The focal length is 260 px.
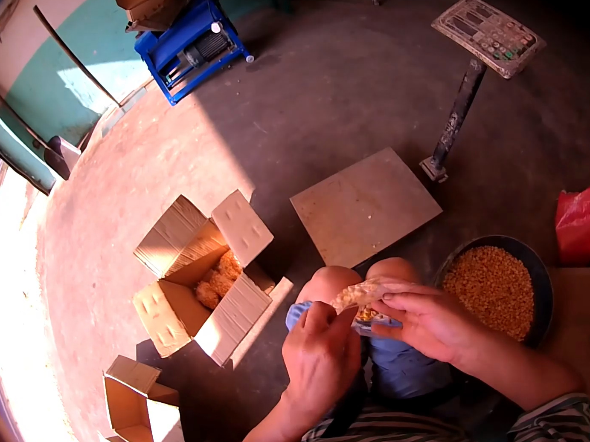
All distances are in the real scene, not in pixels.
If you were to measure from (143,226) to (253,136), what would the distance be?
0.724m

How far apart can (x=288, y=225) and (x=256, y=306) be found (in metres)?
0.411

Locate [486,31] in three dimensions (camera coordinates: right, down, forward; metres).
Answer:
(0.388, -0.414, 0.338)

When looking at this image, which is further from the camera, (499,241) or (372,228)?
(372,228)

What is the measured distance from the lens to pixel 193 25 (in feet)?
3.824

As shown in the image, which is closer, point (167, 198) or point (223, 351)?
point (223, 351)

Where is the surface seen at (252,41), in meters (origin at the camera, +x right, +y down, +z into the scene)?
(-0.402, -1.399, 1.722)

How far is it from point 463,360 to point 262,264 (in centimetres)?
83.7

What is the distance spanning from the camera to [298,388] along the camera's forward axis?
0.829 ft

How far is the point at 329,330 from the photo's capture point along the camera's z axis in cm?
26.4

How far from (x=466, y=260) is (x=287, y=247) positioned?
62.2 cm

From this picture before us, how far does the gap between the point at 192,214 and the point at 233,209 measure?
140 mm

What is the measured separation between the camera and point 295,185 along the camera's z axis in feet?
3.476

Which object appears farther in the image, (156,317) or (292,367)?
(156,317)

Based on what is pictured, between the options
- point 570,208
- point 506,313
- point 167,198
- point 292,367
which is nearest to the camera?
point 292,367

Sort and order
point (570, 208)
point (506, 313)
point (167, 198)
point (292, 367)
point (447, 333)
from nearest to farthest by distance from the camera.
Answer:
point (447, 333) < point (292, 367) < point (506, 313) < point (570, 208) < point (167, 198)

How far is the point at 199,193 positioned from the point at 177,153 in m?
0.347

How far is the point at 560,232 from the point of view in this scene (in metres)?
0.668

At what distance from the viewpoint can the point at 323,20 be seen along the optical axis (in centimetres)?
165.7

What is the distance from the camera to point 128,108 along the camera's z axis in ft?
5.826

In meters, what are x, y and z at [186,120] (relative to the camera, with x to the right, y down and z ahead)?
(-0.696, -0.599, 1.445)

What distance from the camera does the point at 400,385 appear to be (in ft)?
1.206

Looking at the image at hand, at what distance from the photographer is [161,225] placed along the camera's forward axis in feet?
2.449
